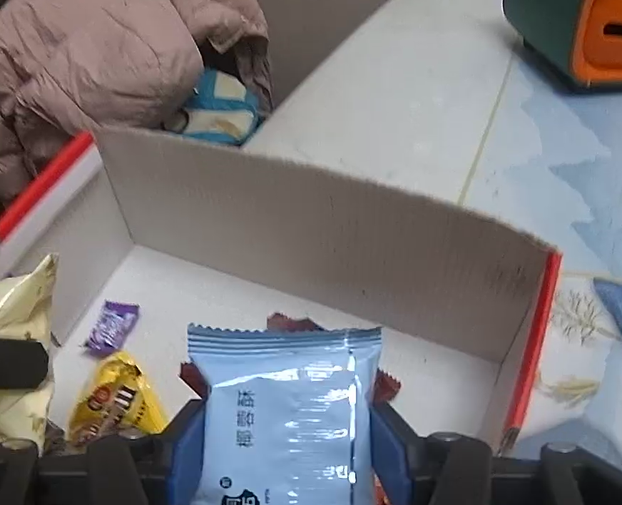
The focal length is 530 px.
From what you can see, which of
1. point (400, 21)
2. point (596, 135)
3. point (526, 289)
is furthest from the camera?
point (400, 21)

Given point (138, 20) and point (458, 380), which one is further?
point (138, 20)

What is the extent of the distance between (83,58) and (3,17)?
203 millimetres

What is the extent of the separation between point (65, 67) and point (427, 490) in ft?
2.879

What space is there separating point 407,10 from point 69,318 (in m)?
0.539

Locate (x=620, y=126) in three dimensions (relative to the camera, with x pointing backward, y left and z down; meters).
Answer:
(-0.455, -0.309, -0.130)

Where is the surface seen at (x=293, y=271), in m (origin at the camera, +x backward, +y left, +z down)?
(-0.323, 0.011, 0.011)

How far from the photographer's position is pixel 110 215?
0.344m

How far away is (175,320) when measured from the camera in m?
0.334

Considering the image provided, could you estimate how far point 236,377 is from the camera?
13.9 centimetres

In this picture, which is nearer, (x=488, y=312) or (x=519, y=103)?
(x=488, y=312)

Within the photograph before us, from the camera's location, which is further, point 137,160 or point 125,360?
point 137,160

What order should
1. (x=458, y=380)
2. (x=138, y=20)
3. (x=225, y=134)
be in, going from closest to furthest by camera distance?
(x=458, y=380), (x=138, y=20), (x=225, y=134)

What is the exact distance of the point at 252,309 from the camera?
33.6 centimetres

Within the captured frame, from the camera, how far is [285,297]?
1.117 ft

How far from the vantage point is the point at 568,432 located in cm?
27.0

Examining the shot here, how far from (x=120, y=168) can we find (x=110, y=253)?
6.6 centimetres

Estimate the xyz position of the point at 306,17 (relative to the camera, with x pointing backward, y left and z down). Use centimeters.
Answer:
(-115.8, 0.7, -55.1)

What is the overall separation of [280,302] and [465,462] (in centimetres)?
25.8

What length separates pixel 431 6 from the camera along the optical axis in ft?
2.063

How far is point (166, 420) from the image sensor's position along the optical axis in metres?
0.289

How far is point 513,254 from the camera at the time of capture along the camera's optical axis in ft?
0.779

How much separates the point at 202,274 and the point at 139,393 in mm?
105
